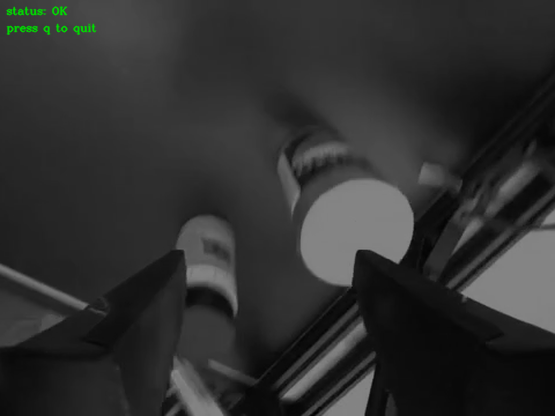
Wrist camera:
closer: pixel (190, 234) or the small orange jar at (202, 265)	the small orange jar at (202, 265)
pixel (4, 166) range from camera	27.4 centimetres
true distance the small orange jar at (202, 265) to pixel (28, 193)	16.6 centimetres
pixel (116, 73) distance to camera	25.4 centimetres
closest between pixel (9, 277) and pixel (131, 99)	pixel (131, 99)
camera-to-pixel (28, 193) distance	28.6 centimetres
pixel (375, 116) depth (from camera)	28.7 centimetres
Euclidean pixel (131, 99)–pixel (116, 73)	2.0 centimetres
